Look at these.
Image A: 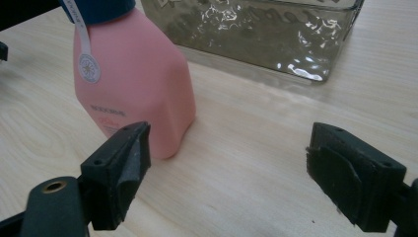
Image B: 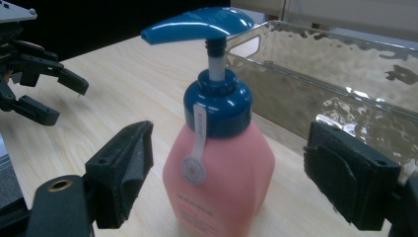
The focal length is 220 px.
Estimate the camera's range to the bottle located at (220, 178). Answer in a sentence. The z-distance from the camera to the bottle located at (220, 178) is 4.8 inches.
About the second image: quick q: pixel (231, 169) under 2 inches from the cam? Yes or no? No.
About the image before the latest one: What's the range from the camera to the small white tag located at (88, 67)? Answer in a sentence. The estimated depth of the small white tag located at (88, 67) from the camera is 4.9 inches.
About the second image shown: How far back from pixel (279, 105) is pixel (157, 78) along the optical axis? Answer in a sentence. Pixel (157, 78) is farther from the camera than pixel (279, 105) by 5.3 inches.
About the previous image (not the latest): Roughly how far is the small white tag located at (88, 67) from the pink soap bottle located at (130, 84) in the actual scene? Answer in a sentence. The small white tag located at (88, 67) and the pink soap bottle located at (130, 84) are 1.0 inches apart.
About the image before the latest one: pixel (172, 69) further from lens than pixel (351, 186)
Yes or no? Yes.
